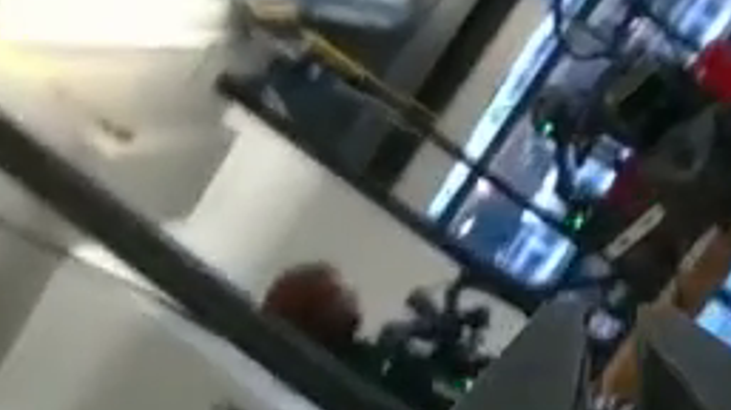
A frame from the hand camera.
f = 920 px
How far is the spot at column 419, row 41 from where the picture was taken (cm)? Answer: 400.5
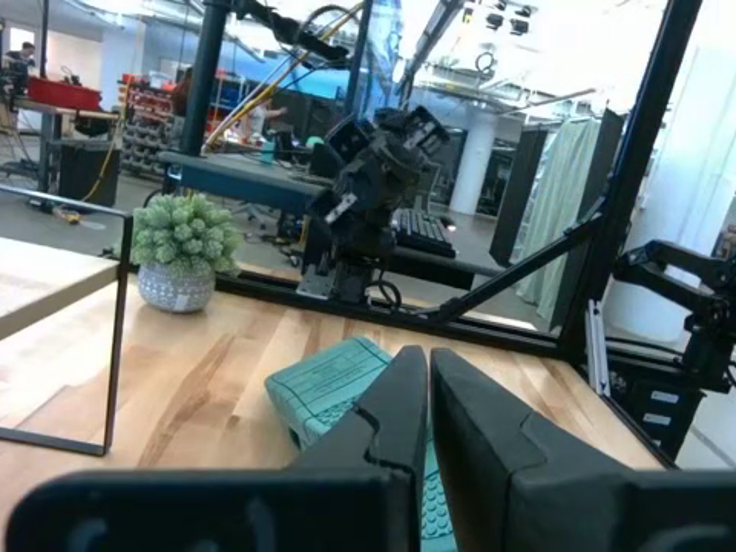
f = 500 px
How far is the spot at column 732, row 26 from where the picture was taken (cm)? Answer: 304.2
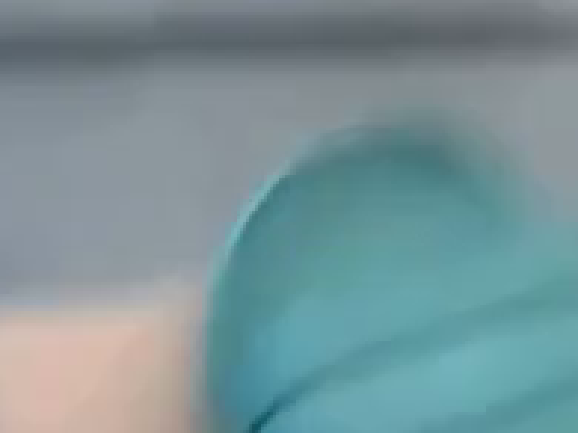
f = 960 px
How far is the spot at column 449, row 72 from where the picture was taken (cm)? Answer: 177.7
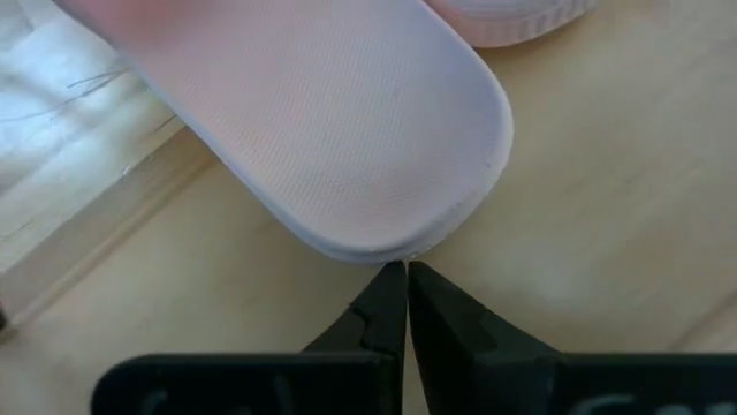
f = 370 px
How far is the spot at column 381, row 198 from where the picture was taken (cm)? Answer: 10.8
